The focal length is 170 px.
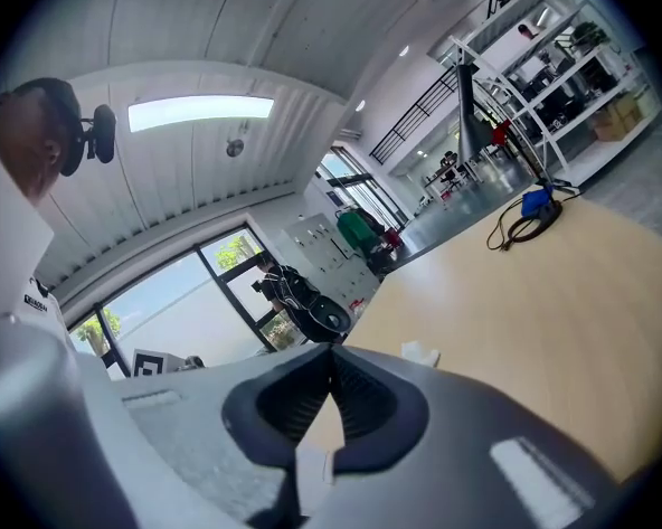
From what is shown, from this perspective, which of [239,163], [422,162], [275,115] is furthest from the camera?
[422,162]

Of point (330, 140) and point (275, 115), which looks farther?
point (330, 140)

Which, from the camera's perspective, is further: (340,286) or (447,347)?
(340,286)

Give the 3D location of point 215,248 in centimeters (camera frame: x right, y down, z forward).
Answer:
(-174.8, -23.2, 228.0)

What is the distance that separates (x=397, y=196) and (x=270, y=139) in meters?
4.42

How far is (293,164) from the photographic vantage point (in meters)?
2.73

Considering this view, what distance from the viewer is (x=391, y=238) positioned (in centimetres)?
391.0

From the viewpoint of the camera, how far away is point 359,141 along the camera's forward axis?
5.50m

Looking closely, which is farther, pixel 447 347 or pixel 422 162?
pixel 422 162

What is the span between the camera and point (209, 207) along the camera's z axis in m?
2.04

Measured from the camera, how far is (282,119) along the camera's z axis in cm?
168.4

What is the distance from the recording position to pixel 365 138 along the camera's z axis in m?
5.40

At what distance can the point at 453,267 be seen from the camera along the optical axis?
0.58 m

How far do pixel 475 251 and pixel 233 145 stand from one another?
6.209ft

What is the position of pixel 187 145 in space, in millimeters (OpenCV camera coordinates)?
(-1389, -1139, 1141)

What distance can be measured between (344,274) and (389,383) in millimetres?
2295

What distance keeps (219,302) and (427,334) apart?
2403mm

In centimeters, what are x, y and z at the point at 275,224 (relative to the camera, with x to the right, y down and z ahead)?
(-90.7, -66.0, 267.3)

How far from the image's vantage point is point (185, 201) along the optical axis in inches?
66.26

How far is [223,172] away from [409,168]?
570.0 cm

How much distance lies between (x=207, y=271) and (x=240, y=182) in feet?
4.50

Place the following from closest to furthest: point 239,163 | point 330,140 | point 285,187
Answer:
point 239,163
point 330,140
point 285,187

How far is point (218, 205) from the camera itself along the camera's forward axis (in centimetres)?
213.5
